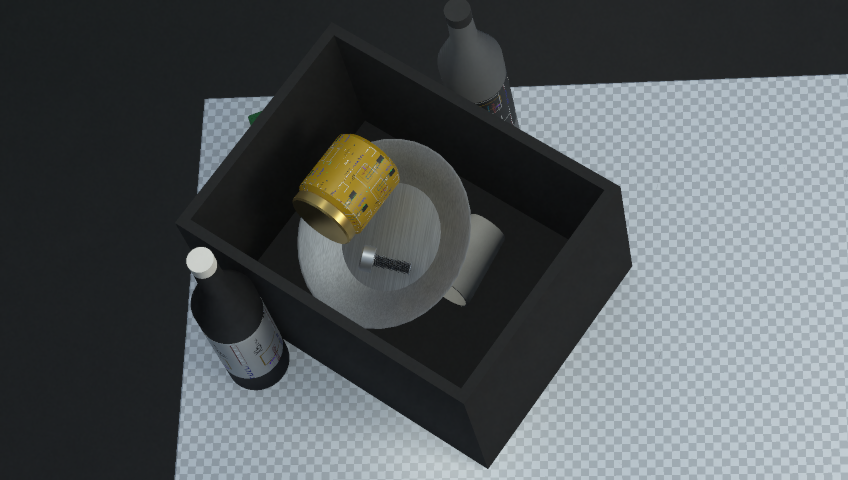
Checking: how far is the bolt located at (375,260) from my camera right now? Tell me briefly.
Roughly 2.6 m.
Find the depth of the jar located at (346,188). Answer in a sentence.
It's 2.6 m away.
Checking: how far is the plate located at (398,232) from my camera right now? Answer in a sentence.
That's 2.6 m.
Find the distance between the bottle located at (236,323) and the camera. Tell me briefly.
Estimated at 2.5 m.
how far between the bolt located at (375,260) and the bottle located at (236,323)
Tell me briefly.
0.2 m
